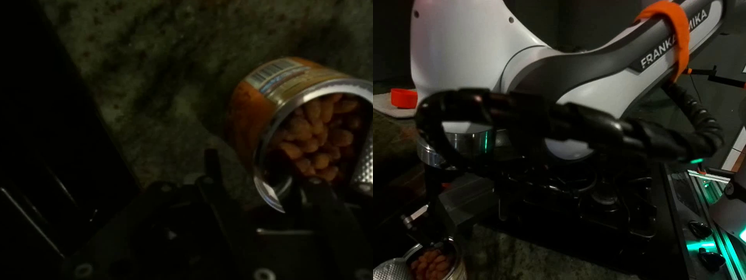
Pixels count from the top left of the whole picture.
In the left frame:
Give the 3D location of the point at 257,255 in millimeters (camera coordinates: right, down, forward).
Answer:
(19, 30, 75)

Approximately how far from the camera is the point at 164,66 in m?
0.186

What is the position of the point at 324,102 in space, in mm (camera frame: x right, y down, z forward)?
(75, -20, 154)

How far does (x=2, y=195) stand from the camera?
0.176 meters

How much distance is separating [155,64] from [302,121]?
3.80 inches

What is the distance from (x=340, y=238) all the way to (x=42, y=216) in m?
0.181

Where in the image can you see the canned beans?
[247,117]

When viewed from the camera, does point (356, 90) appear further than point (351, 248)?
Yes

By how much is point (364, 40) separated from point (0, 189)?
25.7cm

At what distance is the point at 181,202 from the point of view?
122 millimetres

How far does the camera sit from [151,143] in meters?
0.209

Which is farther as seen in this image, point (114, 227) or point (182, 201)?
point (182, 201)

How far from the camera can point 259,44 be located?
188mm

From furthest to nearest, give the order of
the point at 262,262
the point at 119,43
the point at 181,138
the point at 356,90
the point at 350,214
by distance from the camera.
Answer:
1. the point at 181,138
2. the point at 119,43
3. the point at 356,90
4. the point at 350,214
5. the point at 262,262

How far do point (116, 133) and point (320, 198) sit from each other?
0.139 metres

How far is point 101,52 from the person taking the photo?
0.176 meters

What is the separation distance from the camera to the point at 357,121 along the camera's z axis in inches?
6.22

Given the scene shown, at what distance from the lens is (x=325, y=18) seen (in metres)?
0.187
